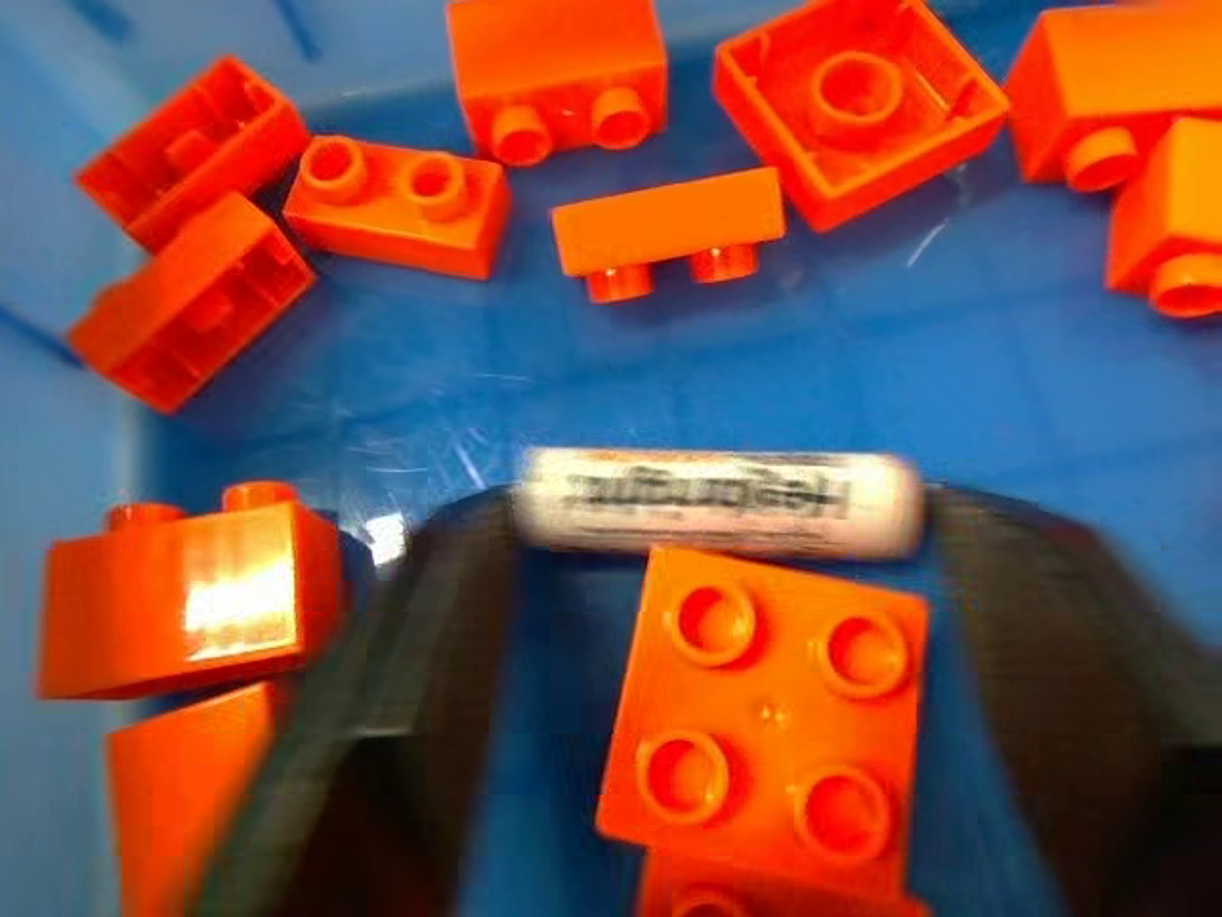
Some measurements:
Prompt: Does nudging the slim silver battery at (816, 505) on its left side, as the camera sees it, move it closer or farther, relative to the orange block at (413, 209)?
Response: farther

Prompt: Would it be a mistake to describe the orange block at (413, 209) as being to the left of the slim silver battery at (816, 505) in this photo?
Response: no

